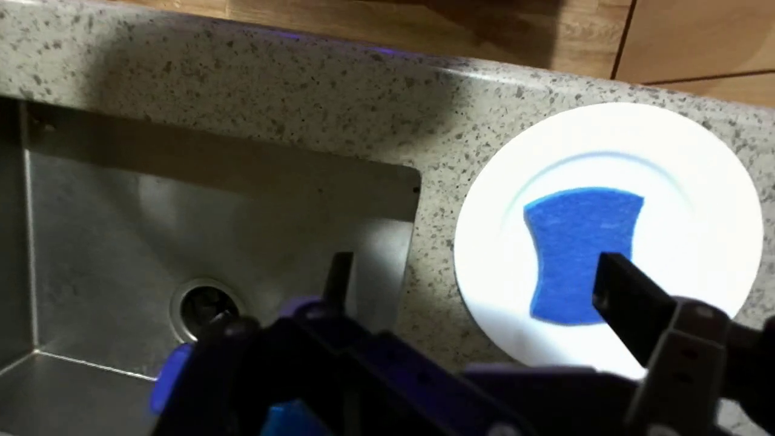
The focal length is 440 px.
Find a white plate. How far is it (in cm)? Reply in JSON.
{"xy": [702, 211], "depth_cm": 33.4}
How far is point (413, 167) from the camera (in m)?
0.361
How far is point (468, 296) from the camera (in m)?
0.357
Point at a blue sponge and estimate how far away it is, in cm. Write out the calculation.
Position in the image: (575, 254)
Edge pixels: (583, 188), (583, 324)
Apparent span = 324 - 188 = 136 px
True span: about 11.0 cm
Depth = focal length * true span / apparent span = 440 * 11.0 / 136 = 35.6 cm
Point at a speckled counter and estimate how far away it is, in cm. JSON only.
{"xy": [272, 79], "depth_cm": 36.1}
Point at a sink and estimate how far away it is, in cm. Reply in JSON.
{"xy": [260, 199], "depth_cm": 55.2}
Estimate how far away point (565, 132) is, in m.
0.325
